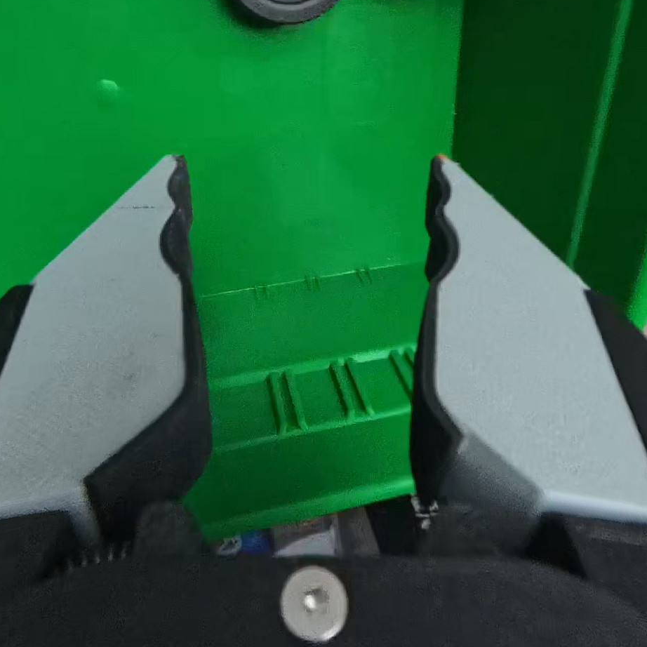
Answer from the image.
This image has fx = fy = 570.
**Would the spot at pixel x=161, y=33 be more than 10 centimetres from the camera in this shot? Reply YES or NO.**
YES

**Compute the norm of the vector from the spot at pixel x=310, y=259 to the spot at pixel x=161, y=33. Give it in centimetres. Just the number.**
11.0

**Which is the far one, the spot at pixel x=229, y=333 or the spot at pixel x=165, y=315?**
spot at pixel x=229, y=333

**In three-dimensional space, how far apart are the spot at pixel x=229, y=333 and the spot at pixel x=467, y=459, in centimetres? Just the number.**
16.9

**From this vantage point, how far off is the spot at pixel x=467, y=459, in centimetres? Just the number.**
7.3

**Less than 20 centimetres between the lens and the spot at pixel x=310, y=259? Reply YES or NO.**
NO

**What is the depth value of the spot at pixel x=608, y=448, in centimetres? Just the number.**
7.2

